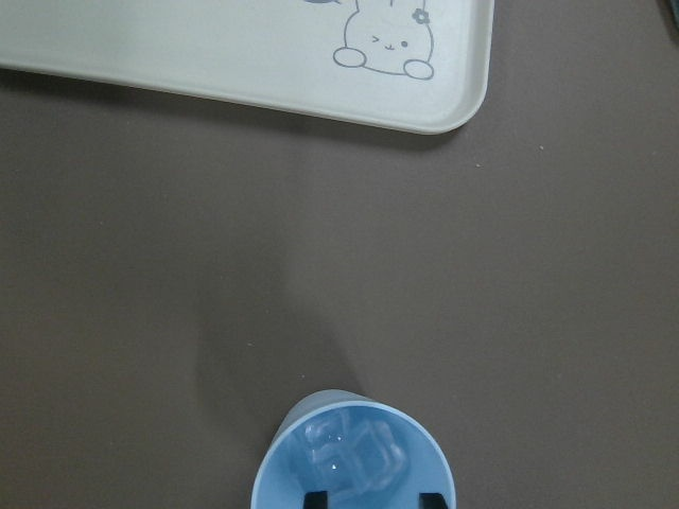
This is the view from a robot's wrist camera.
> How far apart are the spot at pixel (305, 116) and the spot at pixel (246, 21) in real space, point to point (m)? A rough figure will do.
0.06 m
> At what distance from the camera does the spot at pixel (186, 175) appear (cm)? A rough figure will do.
27 cm
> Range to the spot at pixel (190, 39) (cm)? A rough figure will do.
27 cm
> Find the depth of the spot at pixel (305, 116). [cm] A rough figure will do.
28 cm
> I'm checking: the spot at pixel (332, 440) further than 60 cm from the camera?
nope
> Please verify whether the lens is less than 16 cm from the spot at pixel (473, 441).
nope
